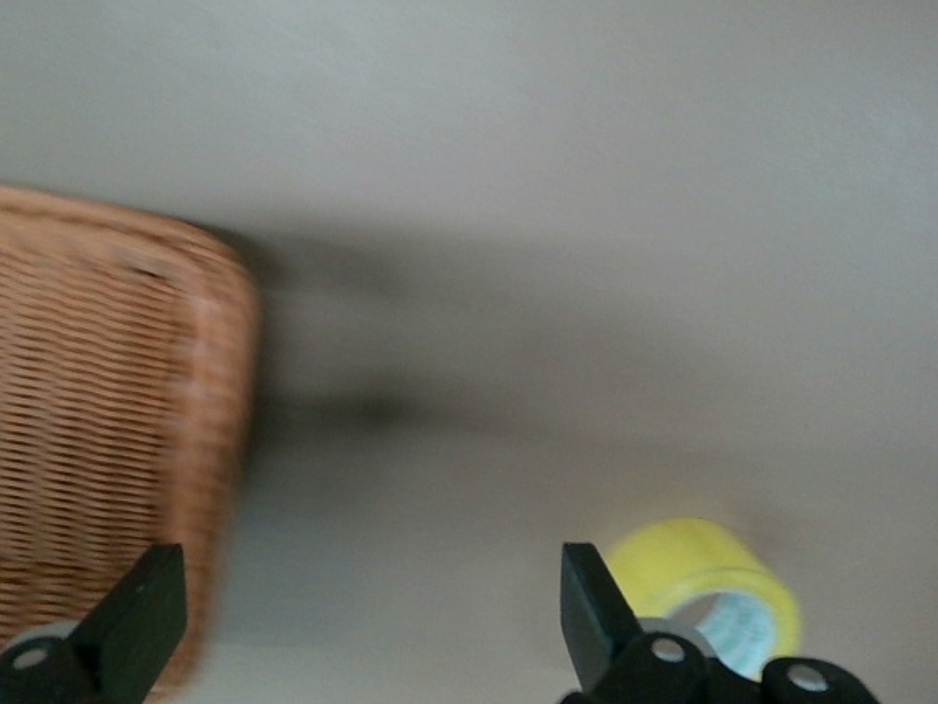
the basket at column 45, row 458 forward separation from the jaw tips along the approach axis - 17.4 centimeters
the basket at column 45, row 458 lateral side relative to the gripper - left
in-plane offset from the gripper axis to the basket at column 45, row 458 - left by 18.8 centimeters and down by 3.0 centimeters
